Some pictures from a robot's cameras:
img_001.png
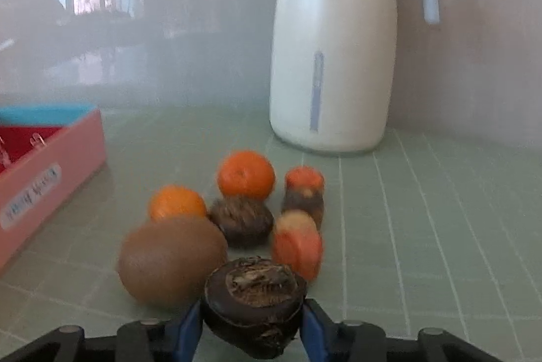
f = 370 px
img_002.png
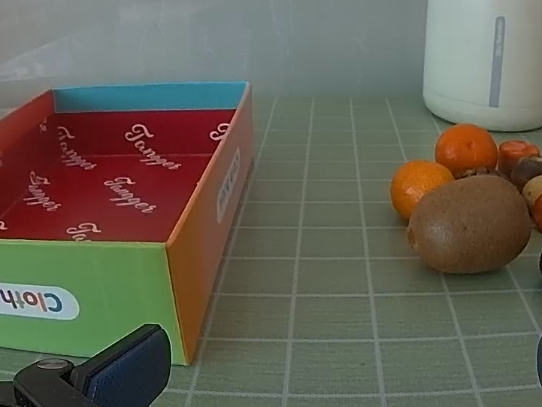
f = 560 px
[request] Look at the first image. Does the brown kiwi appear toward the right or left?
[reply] left
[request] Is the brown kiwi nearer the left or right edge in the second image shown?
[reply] right
